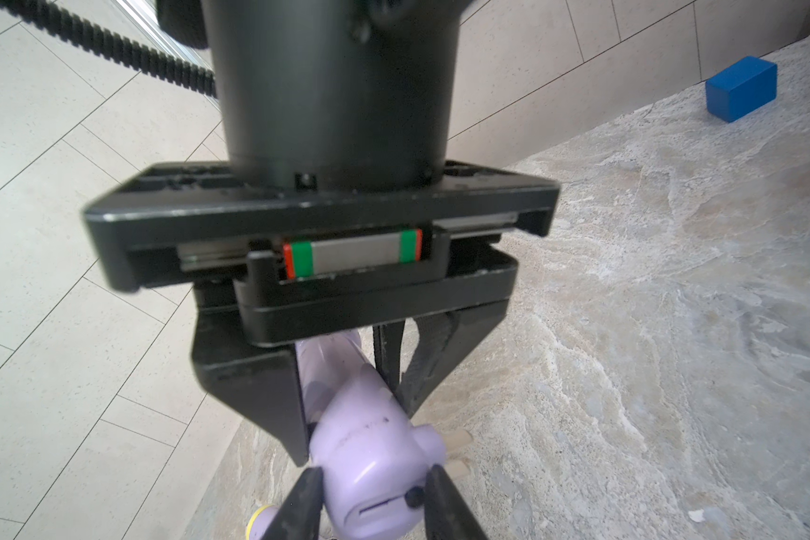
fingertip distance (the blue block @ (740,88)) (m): 0.399
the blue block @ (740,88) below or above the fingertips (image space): above
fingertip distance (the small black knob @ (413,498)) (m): 0.015
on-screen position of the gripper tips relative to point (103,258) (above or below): below
